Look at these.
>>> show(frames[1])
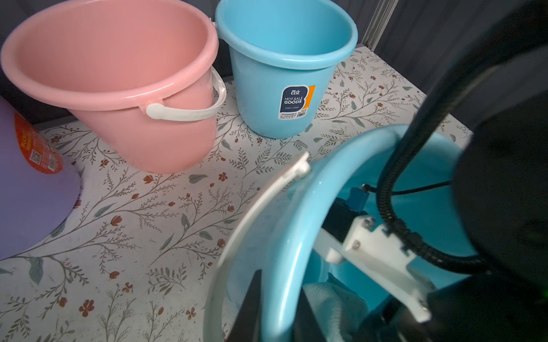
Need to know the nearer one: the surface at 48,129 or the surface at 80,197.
The surface at 80,197
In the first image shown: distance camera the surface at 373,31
64.9cm
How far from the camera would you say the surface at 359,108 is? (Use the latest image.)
48.3cm
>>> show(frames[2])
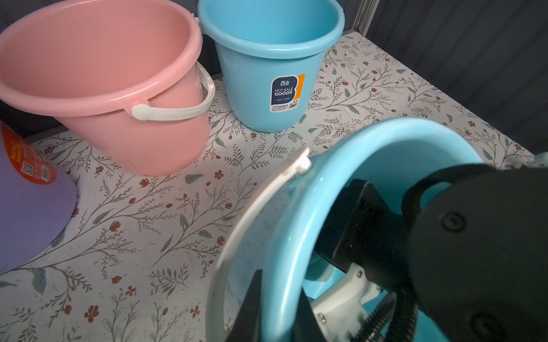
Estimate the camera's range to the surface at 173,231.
29.7cm
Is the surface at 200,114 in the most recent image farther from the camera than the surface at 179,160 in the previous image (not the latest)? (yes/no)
No
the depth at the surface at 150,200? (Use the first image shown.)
31.6cm
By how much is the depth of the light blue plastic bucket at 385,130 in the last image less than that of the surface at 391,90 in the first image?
44.5cm
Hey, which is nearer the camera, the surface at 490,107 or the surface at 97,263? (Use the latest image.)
The surface at 97,263
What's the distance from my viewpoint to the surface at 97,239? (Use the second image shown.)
28.5cm
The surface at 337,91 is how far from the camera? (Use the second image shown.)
48.2cm
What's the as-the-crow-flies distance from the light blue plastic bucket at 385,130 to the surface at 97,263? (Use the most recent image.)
37.9cm
